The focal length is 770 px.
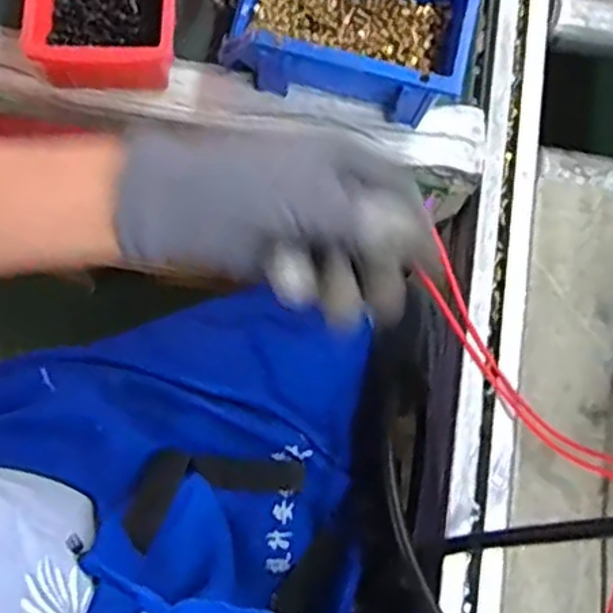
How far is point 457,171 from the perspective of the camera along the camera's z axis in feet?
1.786

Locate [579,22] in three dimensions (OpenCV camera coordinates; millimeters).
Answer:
(227, -237, 638)

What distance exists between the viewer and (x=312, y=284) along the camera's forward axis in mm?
354

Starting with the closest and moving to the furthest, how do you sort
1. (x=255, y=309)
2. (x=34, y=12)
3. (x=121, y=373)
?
(x=34, y=12)
(x=121, y=373)
(x=255, y=309)

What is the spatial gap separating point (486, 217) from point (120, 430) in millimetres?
304

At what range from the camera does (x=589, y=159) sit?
60.8 cm

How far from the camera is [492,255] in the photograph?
567 millimetres

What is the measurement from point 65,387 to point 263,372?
169 millimetres

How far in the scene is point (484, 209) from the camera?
22.62 inches

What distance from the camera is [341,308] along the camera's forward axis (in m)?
0.353

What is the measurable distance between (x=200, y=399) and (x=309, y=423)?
0.095 meters

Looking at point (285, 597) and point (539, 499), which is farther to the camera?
point (285, 597)

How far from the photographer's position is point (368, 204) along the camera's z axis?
34.3cm

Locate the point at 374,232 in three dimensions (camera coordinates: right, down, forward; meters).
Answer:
(0.030, -0.033, 0.345)

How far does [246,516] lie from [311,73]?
0.338 meters

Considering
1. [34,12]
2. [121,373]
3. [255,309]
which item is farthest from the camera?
[255,309]

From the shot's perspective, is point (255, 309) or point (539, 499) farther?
point (255, 309)

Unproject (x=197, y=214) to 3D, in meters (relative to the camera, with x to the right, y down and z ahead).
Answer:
(-0.051, -0.043, 0.359)

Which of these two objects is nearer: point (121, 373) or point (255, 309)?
point (121, 373)

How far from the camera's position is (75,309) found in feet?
4.168

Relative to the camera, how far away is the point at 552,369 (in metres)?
0.551

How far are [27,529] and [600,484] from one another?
15.44 inches

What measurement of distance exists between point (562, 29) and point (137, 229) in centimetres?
45.6
